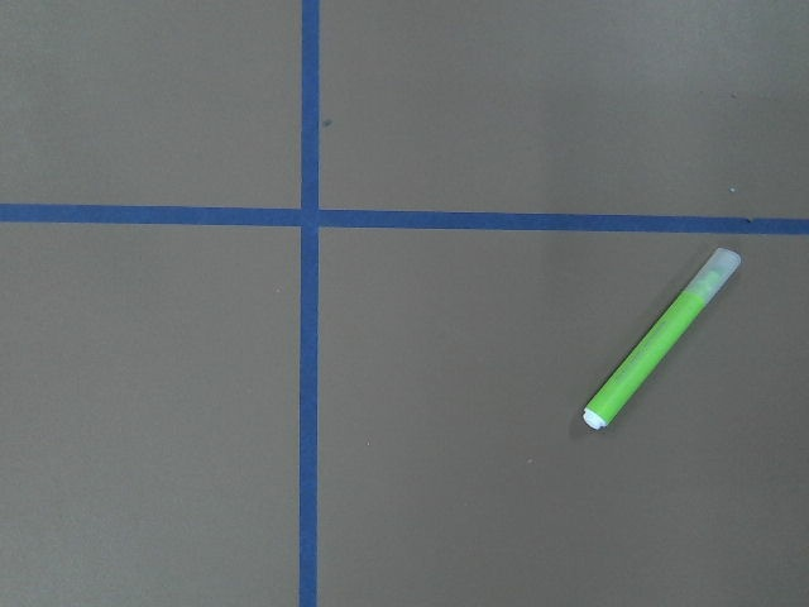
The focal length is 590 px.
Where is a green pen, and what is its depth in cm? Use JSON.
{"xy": [664, 334], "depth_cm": 34.4}
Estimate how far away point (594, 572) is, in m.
0.35
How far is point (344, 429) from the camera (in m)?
0.34
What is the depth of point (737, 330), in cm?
36.0
